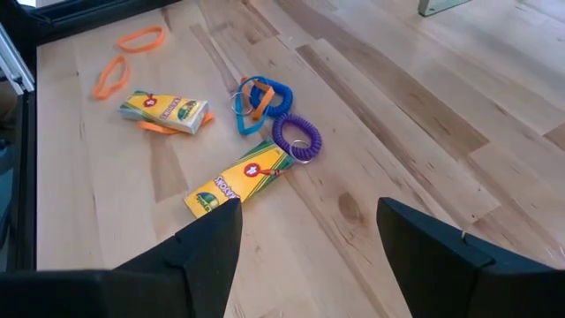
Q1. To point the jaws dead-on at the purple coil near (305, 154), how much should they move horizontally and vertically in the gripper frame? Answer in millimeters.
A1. 4 mm right; 36 mm down.

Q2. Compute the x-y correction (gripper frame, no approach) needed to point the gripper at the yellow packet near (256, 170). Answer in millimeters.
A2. 40 mm left; 45 mm down.

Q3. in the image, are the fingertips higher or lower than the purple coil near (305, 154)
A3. Lower.

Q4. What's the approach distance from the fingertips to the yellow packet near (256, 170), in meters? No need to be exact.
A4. About 0.14 m.

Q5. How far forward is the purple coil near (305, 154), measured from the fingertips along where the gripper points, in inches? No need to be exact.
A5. About 6 in.

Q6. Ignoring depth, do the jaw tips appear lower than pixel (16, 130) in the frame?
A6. Yes.

